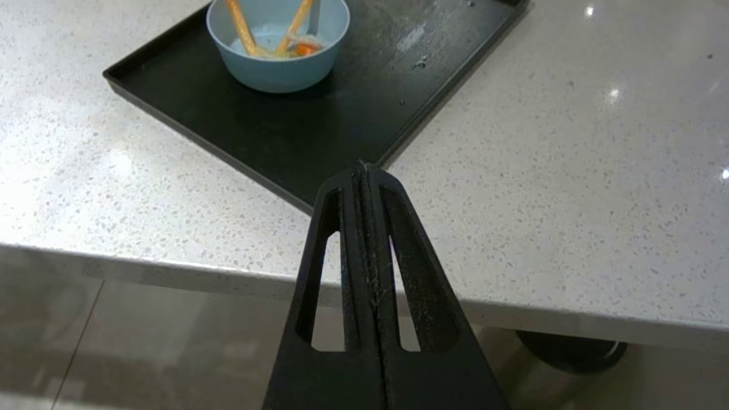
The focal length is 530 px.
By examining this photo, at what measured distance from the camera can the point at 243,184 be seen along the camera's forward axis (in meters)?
0.38

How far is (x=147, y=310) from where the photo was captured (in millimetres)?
1202

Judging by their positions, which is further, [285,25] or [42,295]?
[42,295]

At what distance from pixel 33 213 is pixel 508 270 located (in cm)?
33.2

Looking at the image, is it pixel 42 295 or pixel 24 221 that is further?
pixel 42 295

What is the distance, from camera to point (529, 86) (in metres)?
0.48

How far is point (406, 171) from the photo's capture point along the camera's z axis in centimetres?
41.0

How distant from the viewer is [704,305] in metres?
0.37

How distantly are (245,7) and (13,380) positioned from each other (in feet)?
3.45

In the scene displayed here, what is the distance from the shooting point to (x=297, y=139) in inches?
16.38

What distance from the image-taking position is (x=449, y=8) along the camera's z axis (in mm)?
537

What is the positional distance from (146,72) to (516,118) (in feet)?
1.06

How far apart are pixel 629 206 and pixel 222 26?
36.0cm

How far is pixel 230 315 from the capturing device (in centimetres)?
122.3

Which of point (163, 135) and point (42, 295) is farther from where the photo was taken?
point (42, 295)

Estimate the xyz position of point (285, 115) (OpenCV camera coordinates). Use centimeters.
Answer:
(-6.6, -7.4, 43.1)

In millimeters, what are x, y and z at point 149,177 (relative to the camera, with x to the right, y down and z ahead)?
(-159, -20, 377)
